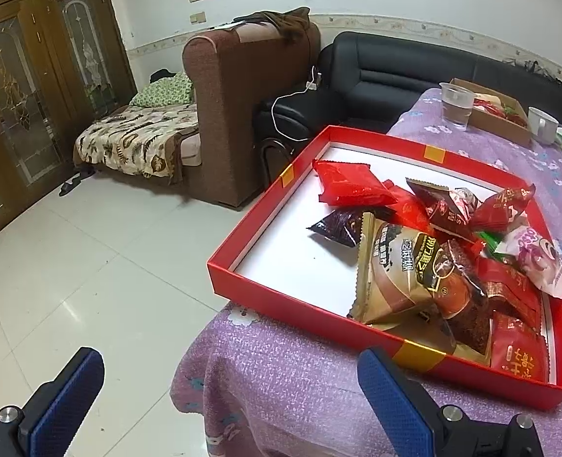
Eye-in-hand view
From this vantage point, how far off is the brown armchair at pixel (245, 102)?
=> 128.3 centimetres.
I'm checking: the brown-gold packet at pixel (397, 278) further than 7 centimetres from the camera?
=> Yes.
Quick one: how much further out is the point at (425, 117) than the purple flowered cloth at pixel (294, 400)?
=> 33.2 centimetres.
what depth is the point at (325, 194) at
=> 22.1 centimetres.
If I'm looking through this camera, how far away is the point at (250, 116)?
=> 134.2 centimetres.
